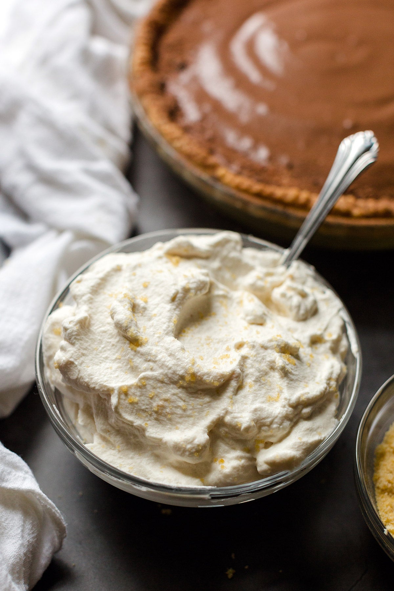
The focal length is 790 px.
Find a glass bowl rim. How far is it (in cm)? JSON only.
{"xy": [194, 490], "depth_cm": 33.2}
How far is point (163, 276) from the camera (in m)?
0.377
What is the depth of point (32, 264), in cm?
43.5
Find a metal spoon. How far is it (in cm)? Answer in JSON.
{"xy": [335, 186], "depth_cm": 42.9}
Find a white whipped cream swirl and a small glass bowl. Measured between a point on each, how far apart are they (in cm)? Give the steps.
White whipped cream swirl: pixel (199, 361), depth ≈ 35.7 cm
Small glass bowl: pixel (192, 491), depth ≈ 33.1 cm
Offset across the image ≈ 5.3 cm
Depth offset = 35.7 − 33.1 = 2.6 cm
Total distance = √(offset across the image² + depth offset²) = √(5.3² + 2.6²) = 5.9 cm
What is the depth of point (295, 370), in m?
0.364
